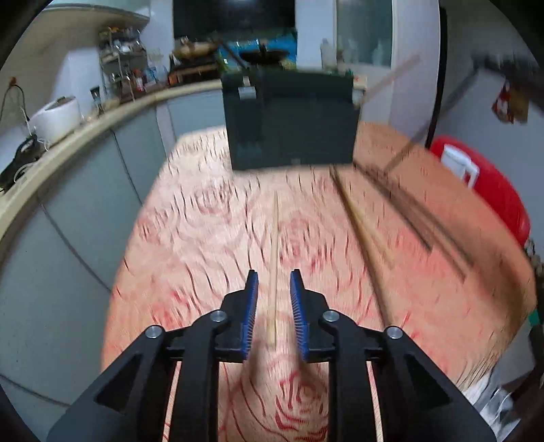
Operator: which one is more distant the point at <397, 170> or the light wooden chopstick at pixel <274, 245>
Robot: Of the point at <397, 170> and the light wooden chopstick at pixel <274, 245>, the one farther from the camera is the point at <397, 170>.
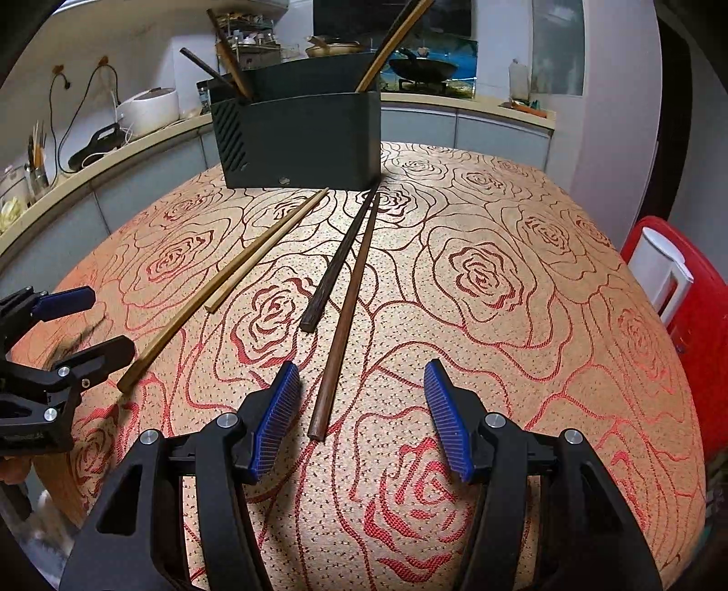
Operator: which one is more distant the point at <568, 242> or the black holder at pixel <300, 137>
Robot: Of the point at <568, 242> and the black holder at pixel <300, 137>, the one farther from the camera is the black holder at pixel <300, 137>.
